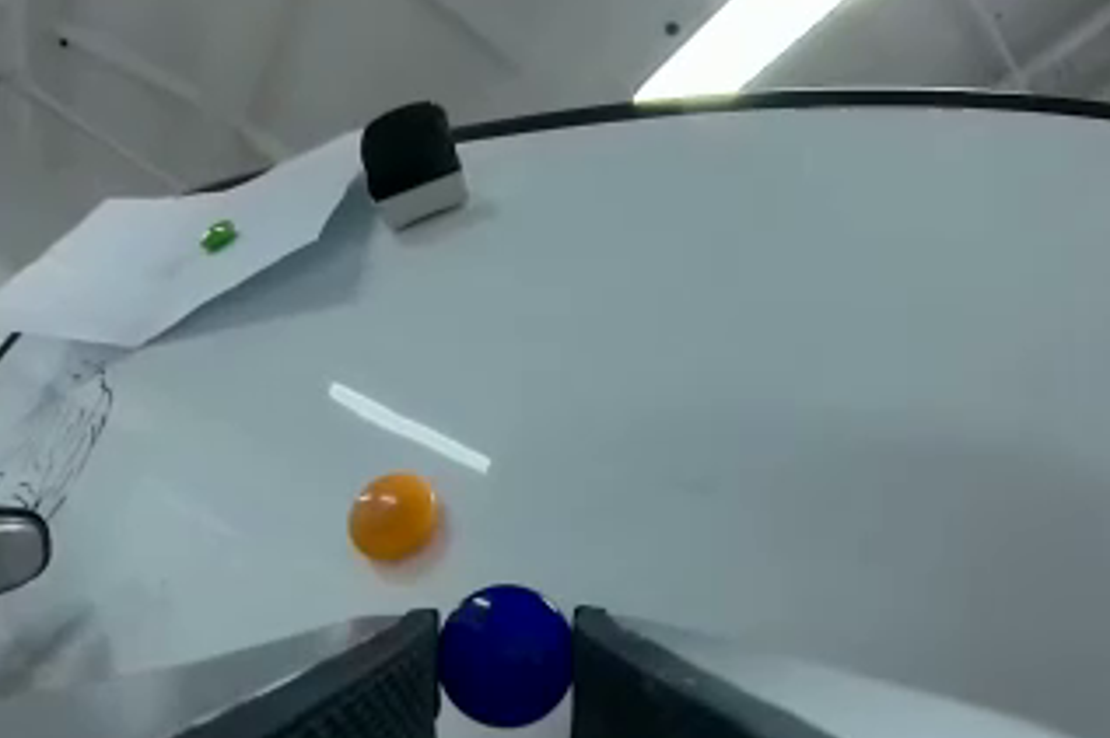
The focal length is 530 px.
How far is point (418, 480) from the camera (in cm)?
16.5
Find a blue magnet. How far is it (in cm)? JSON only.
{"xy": [502, 652], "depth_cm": 10.3}
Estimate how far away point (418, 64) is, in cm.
241.0
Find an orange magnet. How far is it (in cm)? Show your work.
Pixel: (393, 519)
Edges: (359, 551), (426, 484)
Apparent span = √((426 − 359)² + (551 − 484)²) = 95 px
Real span ≈ 3.0 cm
Distance = focal length × real span / apparent span = 530 × 3.0 / 95 = 16.7 cm
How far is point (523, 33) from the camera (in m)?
2.15
